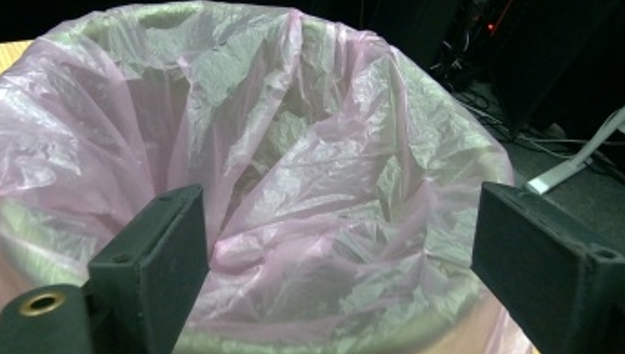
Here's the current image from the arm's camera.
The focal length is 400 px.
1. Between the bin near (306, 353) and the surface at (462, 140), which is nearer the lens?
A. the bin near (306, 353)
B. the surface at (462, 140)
A
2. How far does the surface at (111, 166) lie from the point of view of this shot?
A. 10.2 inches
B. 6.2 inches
B
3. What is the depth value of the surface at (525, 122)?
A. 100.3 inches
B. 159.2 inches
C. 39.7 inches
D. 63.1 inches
D
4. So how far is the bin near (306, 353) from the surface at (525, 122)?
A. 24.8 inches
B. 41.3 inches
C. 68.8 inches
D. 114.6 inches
C
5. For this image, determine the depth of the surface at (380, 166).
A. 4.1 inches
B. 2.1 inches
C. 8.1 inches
C
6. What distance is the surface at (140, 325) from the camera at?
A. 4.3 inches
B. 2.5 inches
B
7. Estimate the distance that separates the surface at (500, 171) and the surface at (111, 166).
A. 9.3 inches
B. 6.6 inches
B
